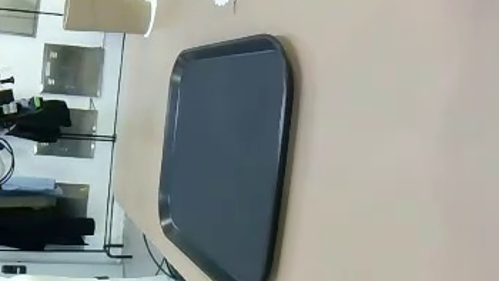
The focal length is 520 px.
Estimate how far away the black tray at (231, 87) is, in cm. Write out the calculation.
Actual size ~ 26.3 cm
Edges: (211, 277), (237, 40)
Size in pixels = sqrt((237 - 211)**2 + (277 - 40)**2) = 238 px
Depth = focal length * actual size / size in pixels = 520 * 26.3 / 238 = 57.5 cm
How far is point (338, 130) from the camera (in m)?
0.383
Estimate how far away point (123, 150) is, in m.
1.097
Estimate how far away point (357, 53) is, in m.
0.361
